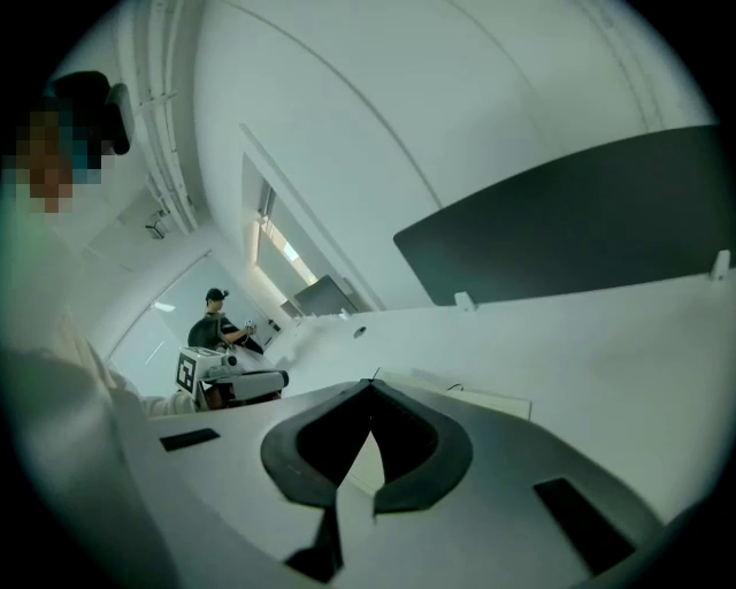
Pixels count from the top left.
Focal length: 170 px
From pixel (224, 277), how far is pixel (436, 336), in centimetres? 288 centimetres
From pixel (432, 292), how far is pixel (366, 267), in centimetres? 36 centimetres
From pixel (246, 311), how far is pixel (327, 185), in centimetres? 246 centimetres
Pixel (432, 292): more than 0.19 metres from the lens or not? yes
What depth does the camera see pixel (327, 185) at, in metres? 0.56 metres
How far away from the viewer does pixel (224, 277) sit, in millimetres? 2112 millimetres
